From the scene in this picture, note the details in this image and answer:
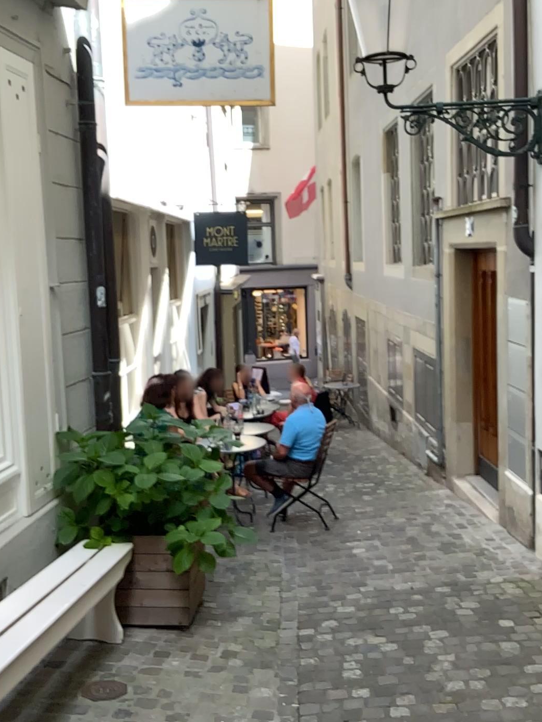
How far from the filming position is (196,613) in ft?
15.1

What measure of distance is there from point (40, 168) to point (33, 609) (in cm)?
226

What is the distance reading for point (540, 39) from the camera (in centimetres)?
490

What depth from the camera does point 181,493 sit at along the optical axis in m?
4.62

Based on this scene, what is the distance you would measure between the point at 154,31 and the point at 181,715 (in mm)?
3471

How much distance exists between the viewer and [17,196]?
410 cm

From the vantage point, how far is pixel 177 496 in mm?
4670

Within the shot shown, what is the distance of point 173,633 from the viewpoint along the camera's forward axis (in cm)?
439

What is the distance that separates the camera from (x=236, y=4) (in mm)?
4593

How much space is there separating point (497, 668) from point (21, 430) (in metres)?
2.53

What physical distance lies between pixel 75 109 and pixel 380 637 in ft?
11.2

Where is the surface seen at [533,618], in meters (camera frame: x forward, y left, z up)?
(4.37, -1.37, -1.34)

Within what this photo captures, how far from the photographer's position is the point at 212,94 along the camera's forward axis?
15.3 ft

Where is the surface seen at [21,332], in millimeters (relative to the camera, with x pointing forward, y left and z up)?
(4189, 1235, 141)

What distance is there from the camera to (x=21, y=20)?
417 centimetres

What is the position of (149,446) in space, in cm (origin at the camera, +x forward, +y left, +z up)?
(460, 66, -46)
